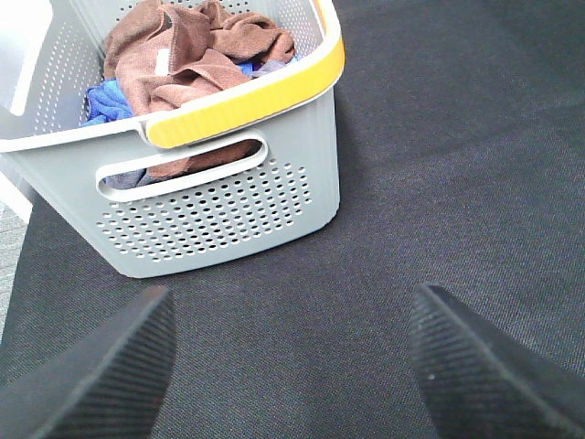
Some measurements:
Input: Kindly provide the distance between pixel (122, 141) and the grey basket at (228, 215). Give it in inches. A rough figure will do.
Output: 4 inches.
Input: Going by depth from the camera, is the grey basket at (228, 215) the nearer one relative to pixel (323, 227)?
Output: Yes.
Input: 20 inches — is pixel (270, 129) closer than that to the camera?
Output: Yes.
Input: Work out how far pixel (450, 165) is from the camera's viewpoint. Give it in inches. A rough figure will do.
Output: 18 inches.
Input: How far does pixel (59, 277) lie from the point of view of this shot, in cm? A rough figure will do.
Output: 45 centimeters.
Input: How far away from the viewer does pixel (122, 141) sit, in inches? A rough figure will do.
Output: 11 inches.
